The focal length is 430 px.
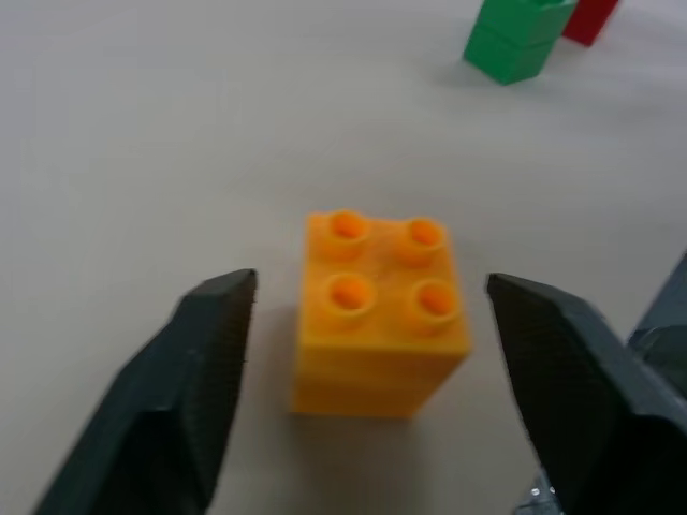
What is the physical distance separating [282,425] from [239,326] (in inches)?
1.05

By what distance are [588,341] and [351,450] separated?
5.5cm

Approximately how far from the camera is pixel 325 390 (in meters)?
0.090

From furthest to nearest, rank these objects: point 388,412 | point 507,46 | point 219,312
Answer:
point 507,46 → point 388,412 → point 219,312

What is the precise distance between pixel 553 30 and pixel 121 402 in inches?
9.01

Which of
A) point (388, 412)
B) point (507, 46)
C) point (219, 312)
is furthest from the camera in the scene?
point (507, 46)

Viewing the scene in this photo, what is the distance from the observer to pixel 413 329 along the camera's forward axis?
8.1 centimetres

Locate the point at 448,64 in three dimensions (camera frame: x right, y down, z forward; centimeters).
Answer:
(5.2, -9.6, 20.8)

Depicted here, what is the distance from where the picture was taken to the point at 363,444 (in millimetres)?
95

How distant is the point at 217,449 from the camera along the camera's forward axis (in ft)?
0.233

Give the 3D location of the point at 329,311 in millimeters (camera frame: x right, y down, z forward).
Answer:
(-3, 10, 80)

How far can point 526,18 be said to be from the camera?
0.188 m

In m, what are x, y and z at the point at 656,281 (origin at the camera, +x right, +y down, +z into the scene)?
(0.103, 0.007, 0.137)

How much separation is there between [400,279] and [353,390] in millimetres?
26

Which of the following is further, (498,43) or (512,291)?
(498,43)

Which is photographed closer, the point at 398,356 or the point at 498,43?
the point at 398,356

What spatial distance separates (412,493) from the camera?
0.295ft

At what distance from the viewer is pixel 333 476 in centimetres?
9.0

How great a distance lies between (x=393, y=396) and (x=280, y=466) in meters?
0.028

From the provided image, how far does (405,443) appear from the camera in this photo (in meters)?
0.096

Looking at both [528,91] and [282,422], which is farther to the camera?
[528,91]

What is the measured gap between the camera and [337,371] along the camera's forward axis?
0.279ft
